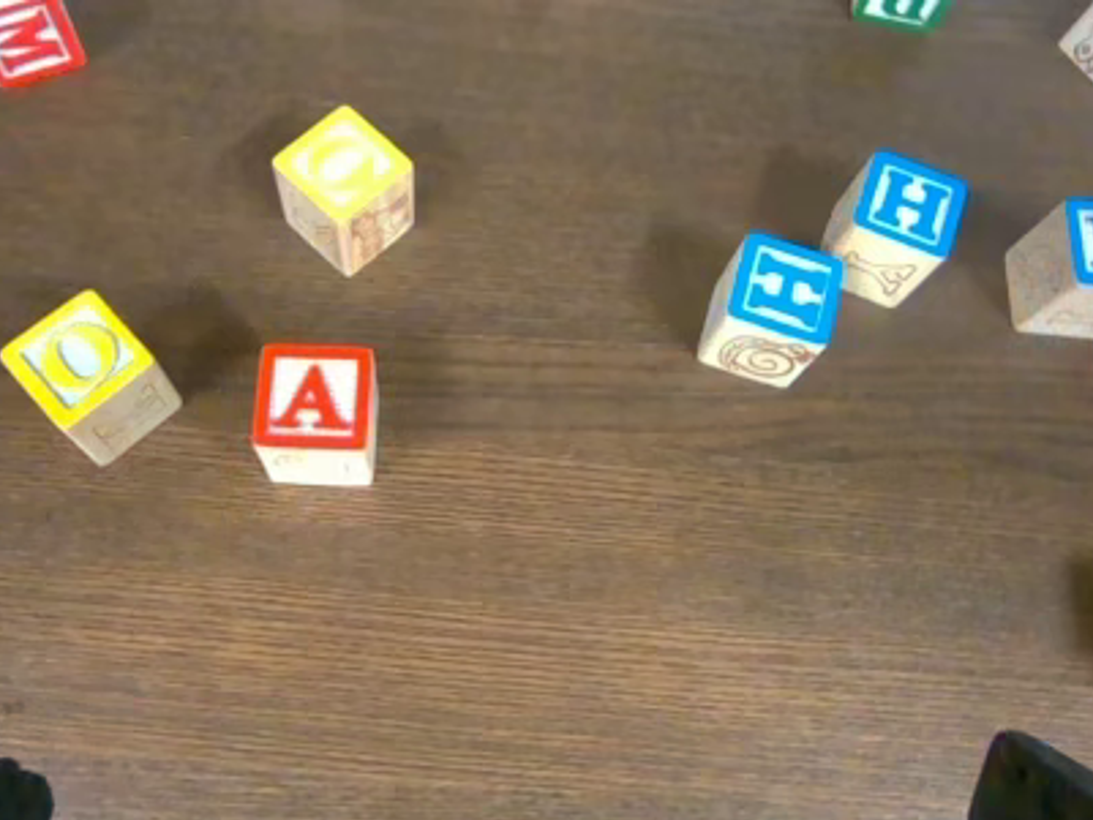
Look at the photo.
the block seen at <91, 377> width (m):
0.04
